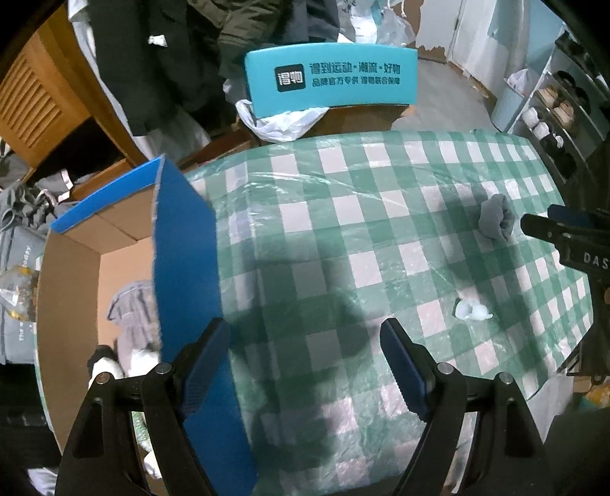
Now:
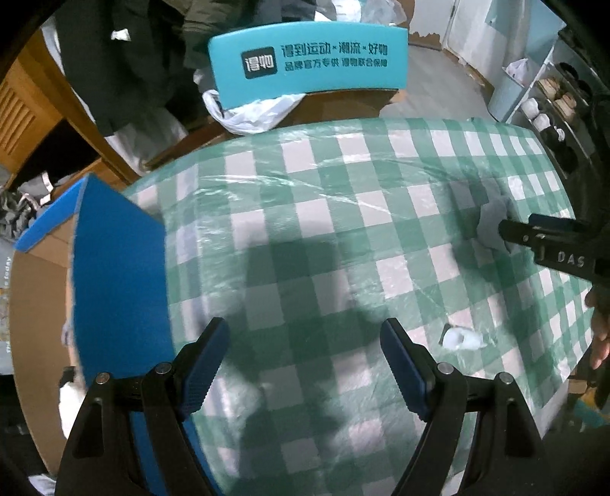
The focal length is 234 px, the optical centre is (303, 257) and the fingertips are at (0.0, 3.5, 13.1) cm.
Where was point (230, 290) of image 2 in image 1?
[280, 265]
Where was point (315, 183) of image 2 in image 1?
[347, 182]
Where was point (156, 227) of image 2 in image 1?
[210, 213]
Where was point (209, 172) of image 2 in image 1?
[258, 169]
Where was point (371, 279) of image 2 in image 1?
[395, 259]
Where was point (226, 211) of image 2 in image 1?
[275, 202]
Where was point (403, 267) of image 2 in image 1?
[420, 251]
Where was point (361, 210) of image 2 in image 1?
[385, 204]
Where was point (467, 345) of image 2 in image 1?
[475, 316]
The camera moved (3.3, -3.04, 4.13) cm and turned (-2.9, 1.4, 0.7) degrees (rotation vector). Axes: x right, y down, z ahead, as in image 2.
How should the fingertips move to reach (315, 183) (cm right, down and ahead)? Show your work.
Match in image 1: (347, 182)
Lens distortion: too large to triangulate
Depth ≈ 21.8 cm
Right of the camera ≈ 1.1 cm
Down from the camera ≈ -7.1 cm
From the fingertips = (right, down, depth) - fingertips = (1.1, -7.1, 21.8) - (0.0, 3.5, 13.1) = (1.1, -10.6, 8.7) cm
If I closed now, would that point be between the fingertips? no
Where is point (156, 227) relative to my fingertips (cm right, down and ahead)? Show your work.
Match in image 1: (210, 213)
Lens distortion: too large to triangulate
Depth ≈ 19.3 cm
Right of the camera ≈ -14.2 cm
Down from the camera ≈ -2.8 cm
From the fingertips = (right, down, depth) - fingertips = (-14.2, -2.8, 19.3) - (0.0, 3.5, 13.1) = (-14.2, -6.3, 6.2) cm
If I closed now, would that point be between the fingertips? no
